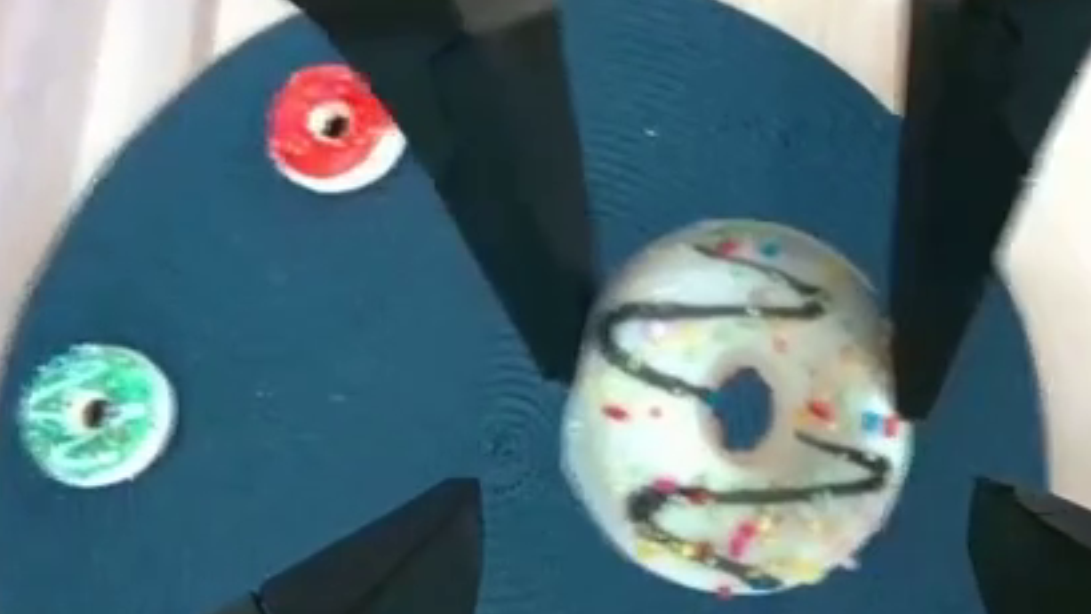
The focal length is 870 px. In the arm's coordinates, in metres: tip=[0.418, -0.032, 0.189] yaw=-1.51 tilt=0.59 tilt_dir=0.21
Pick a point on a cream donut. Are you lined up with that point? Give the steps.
Cream donut: pixel (737, 297)
Going straight down, the gripper lands at: (748, 525)
Gap right in the picture ≈ 0.000 m
Gap up in the picture ≈ 0.029 m
Picture right, in the arm's axes = (cos(yaw), sin(yaw)) = (cos(-1.51), sin(-1.51)) = (0.061, -0.998)
Picture up, in the arm's axes = (-sin(yaw), cos(yaw)) = (0.998, 0.061)
Move = gap right × picture right + gap up × picture up = 0.000 × (0.061, -0.998) + 0.029 × (0.998, 0.061) = (0.029, 0.002) m
Target = tip + move = (0.418, -0.032) + (0.029, 0.002) = (0.447, -0.030) m
Distance to move = √(0.029² + 0.002²) = 0.029 m
Lined up (within 0.02 m)? 0.029 ≥ 0.02, so no
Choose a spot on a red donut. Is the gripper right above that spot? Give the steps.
Red donut: pixel (334, 140)
Going straight down, the gripper lands at: (748, 525)
Gap right in the picture ≈ -0.150 m
Gap up in the picture ≈ 0.149 m
Picture right, in the arm's axes = (cos(yaw), sin(yaw)) = (cos(-1.51), sin(-1.51)) = (0.061, -0.998)
Picture up, in the arm's axes = (-sin(yaw), cos(yaw)) = (0.998, 0.061)
Move = gap right × picture right + gap up × picture up = -0.150 × (0.061, -0.998) + 0.149 × (0.998, 0.061) = (0.140, 0.159) m
Target = tip + move = (0.418, -0.032) + (0.140, 0.159) = (0.558, 0.127) m
Distance to move = √(0.140² + 0.159²) = 0.212 m
Lined up (within 0.02 m)? 0.212 ≥ 0.02, so no
